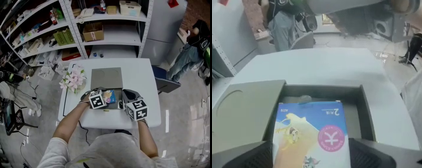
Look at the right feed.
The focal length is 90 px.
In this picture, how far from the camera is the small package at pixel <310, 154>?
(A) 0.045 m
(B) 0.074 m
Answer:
(B)
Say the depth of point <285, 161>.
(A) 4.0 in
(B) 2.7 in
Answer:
(B)
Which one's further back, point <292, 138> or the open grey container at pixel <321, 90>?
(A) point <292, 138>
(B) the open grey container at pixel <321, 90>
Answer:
(B)
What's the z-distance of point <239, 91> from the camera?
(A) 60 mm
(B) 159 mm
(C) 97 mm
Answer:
(B)
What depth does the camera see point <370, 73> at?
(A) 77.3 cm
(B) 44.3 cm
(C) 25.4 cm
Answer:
(C)
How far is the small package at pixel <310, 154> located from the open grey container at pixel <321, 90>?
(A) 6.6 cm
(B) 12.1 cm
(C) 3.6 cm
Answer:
(B)
